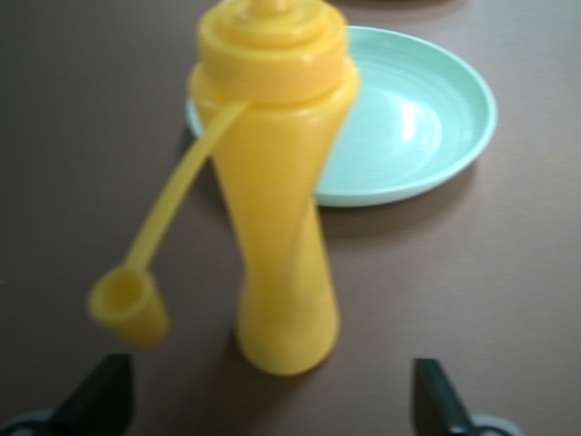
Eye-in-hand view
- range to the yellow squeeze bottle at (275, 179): 12.5cm
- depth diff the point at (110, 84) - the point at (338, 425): 18.4cm
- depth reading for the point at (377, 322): 22.3cm
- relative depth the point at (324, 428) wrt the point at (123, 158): -12.1cm
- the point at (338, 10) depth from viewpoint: 46.5cm
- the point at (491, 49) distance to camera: 40.1cm
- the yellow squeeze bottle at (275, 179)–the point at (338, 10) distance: 39.6cm
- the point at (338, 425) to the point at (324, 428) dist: 0.6cm
